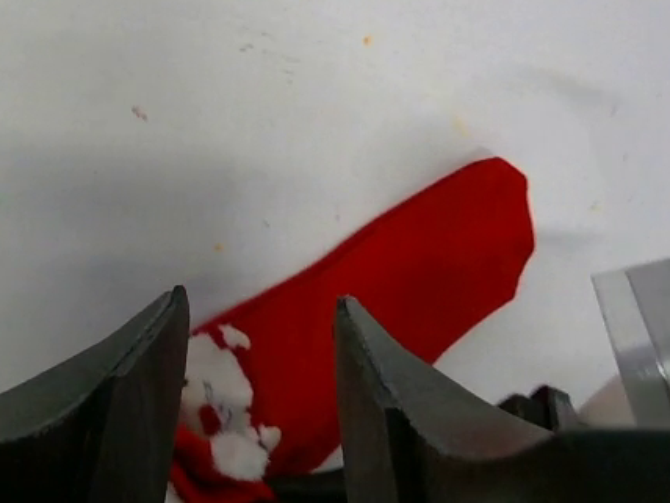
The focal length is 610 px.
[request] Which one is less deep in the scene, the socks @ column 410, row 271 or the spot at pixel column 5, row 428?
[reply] The spot at pixel column 5, row 428
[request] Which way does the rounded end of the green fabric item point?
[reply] The fabric is red; it points to the upper right.
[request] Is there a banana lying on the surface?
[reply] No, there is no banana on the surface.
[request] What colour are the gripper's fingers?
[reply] Black or dark grey
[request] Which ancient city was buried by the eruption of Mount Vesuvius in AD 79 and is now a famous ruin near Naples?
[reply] The city was Pompeii.
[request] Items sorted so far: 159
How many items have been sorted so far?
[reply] So far, 159 items have been sorted.
